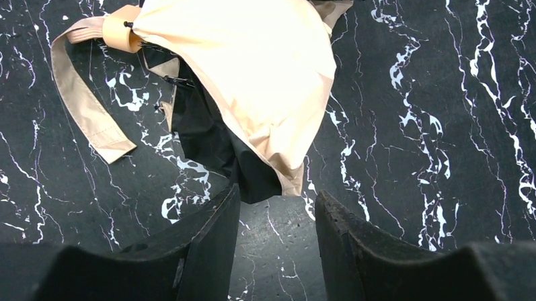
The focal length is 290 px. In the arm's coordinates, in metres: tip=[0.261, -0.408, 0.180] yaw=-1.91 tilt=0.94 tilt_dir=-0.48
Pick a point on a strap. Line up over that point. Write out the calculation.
Strap: pixel (111, 144)
Spot straight below the gripper: (270, 193)
Offset right in the image ≈ -0.131 m
Offset up in the image ≈ 0.040 m
Image right, in the arm's axes = (cos(yaw), sin(yaw)) = (cos(-1.91), sin(-1.91)) = (-0.333, -0.943)
Image up, in the arm's axes = (-sin(yaw), cos(yaw)) = (0.943, -0.333)
Move = offset right × image right + offset up × image up = -0.131 × (-0.333, -0.943) + 0.040 × (0.943, -0.333) = (0.081, 0.110) m
Target = tip + move = (0.261, -0.408) + (0.081, 0.110) = (0.342, -0.298) m
Distance to move = √(0.081² + 0.110²) = 0.137 m
Lined up before moving (within 0.02 m)? 0.137 ≥ 0.02, so no
